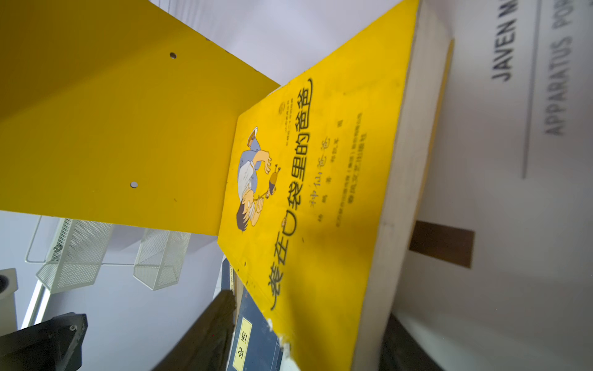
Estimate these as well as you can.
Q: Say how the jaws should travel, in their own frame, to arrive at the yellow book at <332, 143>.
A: right by 1.9cm, then up by 5.9cm, then forward by 2.7cm
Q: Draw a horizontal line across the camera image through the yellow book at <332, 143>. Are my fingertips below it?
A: yes
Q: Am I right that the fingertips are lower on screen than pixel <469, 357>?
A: no
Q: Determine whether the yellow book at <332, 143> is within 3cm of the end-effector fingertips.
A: no
